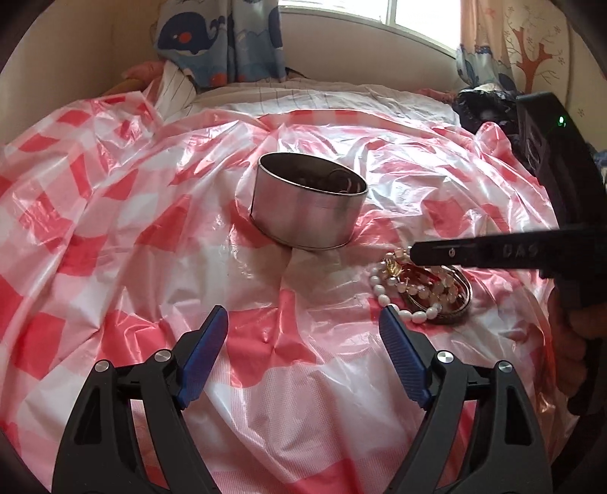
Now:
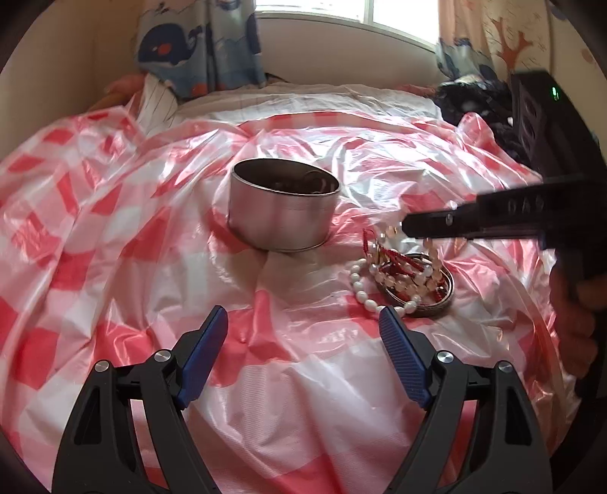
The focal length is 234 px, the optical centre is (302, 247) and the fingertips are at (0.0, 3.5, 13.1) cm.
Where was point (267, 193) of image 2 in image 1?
[294, 189]
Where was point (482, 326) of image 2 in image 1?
[498, 336]
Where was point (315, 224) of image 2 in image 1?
[340, 223]
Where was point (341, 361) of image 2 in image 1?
[366, 365]
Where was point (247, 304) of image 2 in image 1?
[270, 302]
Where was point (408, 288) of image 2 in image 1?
[430, 295]
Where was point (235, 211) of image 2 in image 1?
[258, 204]
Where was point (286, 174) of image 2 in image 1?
[311, 171]
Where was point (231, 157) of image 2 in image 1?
[254, 150]
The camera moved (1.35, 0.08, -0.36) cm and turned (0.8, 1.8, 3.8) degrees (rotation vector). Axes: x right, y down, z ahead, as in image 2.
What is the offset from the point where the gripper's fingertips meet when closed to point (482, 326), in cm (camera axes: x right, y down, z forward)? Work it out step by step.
Match in image 1: (498, 336)
Lens distortion: too large to triangulate
Depth by eye ≈ 11.4 cm
Right of the camera ≈ 11.9 cm
Down from the camera ≈ 5.2 cm
Offset = (right, down, depth) − fingertips = (11.9, 5.2, 11.4) − (0.0, 3.5, 13.1) = (11.9, 1.7, -1.7) cm
Between the fingers? no
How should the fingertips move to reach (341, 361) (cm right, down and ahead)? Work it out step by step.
Match in image 1: (366, 365)
Lens distortion: too large to triangulate
Depth by eye ≈ 11.2 cm
Right of the camera ≈ 2.1 cm
Down from the camera ≈ 6.0 cm
Offset = (right, down, depth) − fingertips = (2.1, 6.0, 11.2) − (0.0, 3.5, 13.1) = (2.1, 2.5, -1.9) cm
Between the fingers? no
